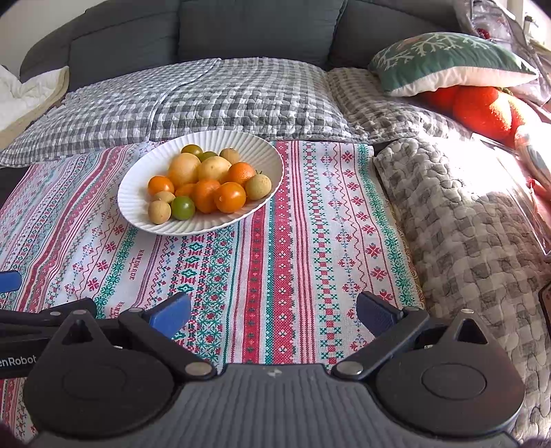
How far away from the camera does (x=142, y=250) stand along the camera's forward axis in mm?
270

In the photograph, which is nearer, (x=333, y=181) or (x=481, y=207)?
(x=481, y=207)

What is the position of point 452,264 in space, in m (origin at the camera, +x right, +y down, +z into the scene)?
(0.180, 0.031, 0.211)

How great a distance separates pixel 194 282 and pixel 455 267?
0.26m

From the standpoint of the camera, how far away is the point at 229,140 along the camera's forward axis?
1.180 ft

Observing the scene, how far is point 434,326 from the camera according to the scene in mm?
72

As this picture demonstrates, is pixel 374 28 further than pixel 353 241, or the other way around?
pixel 374 28

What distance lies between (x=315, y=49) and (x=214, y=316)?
2.770ft

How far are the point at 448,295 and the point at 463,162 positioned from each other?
7.91 inches

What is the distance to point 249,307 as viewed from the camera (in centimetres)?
22.3

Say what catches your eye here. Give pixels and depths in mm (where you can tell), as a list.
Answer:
- grey checked quilt [207, 97]: 432 mm
- white ribbed plate [138, 196]: 288 mm
- green snowflake cushion [448, 59]: 309 mm
- rumpled checked blanket [465, 224]: 218 mm
- patterned cloth [303, 224]: 281 mm
- orange plush [482, 110]

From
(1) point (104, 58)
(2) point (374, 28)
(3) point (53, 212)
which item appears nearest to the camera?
(3) point (53, 212)

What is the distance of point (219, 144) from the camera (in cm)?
36.0

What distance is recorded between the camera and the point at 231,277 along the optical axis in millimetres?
246

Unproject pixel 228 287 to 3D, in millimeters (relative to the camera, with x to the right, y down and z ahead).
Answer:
(-43, 51, 239)

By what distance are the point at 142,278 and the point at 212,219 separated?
0.10m

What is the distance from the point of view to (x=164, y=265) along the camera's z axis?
0.845 ft

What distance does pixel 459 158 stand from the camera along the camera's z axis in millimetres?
284
